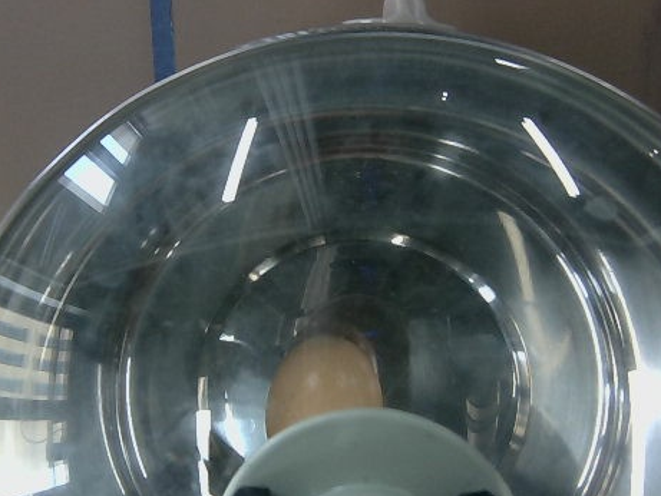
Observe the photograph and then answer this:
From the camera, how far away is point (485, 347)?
0.263m

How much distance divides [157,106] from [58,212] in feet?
0.146

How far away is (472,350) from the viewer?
0.264 metres

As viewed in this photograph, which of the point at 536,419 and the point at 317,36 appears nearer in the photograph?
the point at 317,36

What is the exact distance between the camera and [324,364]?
0.840 ft

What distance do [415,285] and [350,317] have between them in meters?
0.029

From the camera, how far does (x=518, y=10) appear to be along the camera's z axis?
0.960ft

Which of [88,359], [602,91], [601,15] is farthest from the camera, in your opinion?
[601,15]

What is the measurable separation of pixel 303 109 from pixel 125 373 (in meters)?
0.120

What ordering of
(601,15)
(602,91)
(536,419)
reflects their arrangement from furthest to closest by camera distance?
(601,15)
(536,419)
(602,91)

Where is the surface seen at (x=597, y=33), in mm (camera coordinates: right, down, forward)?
(115, -93, 292)

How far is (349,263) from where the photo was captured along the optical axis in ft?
0.872

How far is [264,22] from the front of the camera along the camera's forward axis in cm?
29.9

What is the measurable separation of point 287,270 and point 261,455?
121 millimetres

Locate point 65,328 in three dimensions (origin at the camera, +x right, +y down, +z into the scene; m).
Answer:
(-0.088, 0.027, 0.217)

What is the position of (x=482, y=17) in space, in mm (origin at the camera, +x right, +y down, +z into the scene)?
(66, -100, 294)

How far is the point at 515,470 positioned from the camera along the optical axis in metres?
0.256

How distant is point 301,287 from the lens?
26.7cm

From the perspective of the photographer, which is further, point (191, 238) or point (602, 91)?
point (191, 238)

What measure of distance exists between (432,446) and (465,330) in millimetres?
117

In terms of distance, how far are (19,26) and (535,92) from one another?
0.241m

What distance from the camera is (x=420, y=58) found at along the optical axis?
0.180 m
